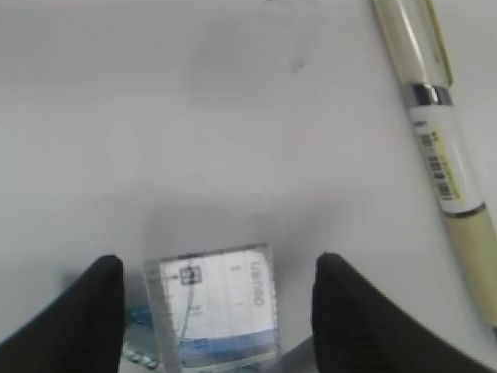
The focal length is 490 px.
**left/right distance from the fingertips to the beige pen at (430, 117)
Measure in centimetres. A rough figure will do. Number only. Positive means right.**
6

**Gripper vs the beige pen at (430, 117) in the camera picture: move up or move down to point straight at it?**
up

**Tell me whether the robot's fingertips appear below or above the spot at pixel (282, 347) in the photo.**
above

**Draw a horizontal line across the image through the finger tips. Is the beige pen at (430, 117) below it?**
no

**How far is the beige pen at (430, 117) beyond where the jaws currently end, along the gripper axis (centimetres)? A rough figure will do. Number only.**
3

